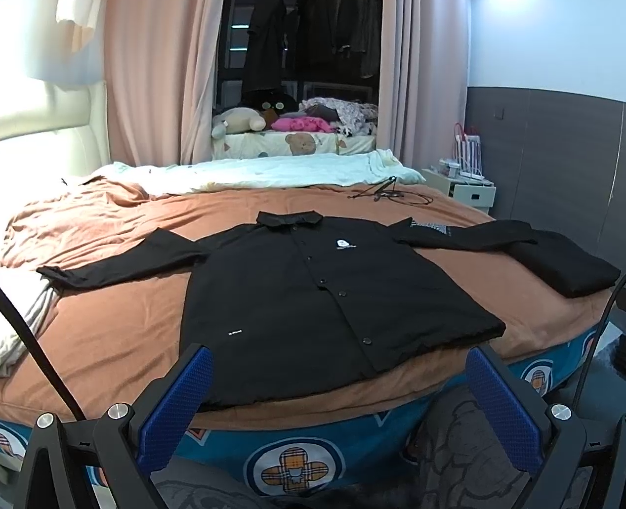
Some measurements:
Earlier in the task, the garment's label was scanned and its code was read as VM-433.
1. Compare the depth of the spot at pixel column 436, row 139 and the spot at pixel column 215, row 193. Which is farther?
the spot at pixel column 436, row 139
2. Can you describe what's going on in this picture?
A black long-sleeved shirt is spread out on a bed with an orange-brown cover, and two gripper jaws with blue pads reach in from the bottom of the view. Behind the bed are pink curtains, a window with dark clothes hanging in front of it, and a pile of soft toys and fabric. A small bedside cabinet stands by the grey and pale wall on the right.
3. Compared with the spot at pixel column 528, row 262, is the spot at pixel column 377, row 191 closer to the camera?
no
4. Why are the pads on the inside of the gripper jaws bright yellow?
The gripper pads are actually blue, not yellow.
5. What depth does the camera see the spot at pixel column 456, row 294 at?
around 0.480 m
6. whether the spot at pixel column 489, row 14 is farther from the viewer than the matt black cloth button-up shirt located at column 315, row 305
yes
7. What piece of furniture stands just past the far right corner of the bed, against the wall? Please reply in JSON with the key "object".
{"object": "bedside cabinet"}
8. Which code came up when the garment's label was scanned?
The label's code was VM-433.
